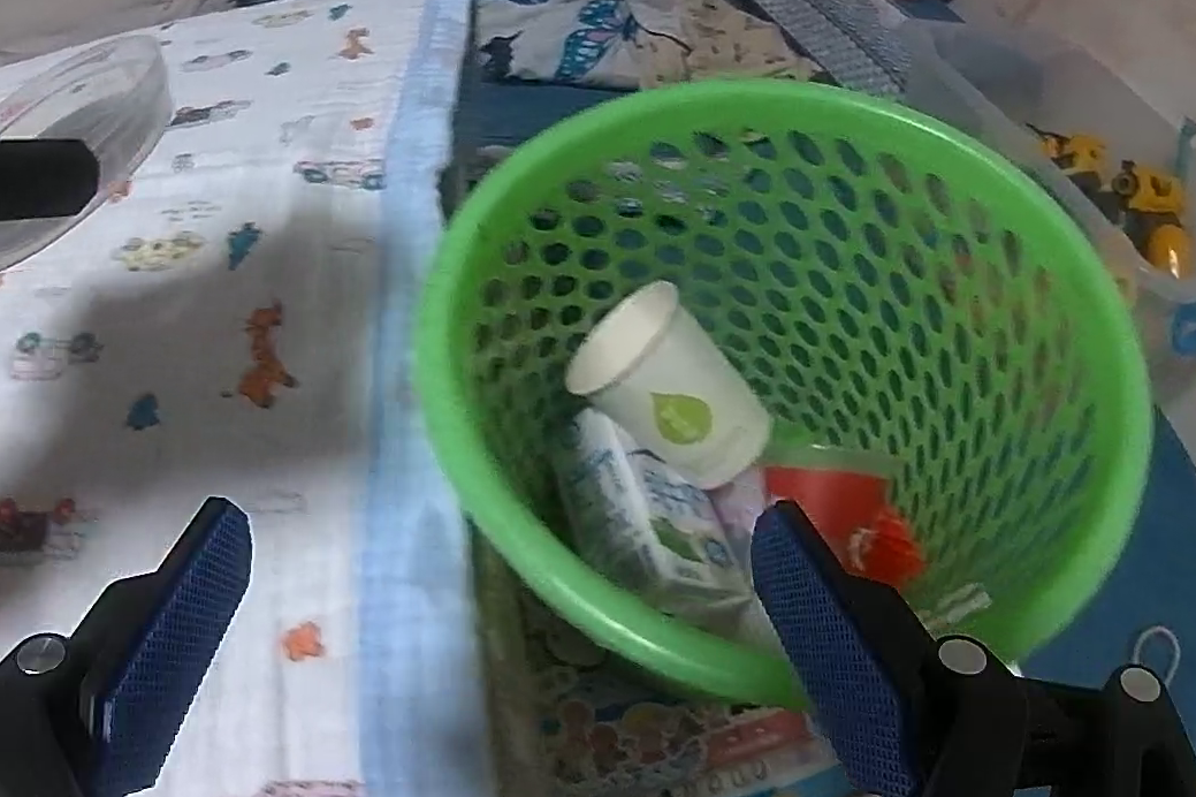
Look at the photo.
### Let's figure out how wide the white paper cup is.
0.053 metres

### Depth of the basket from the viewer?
0.325 metres

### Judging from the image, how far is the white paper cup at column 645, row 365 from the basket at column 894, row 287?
0.148 metres

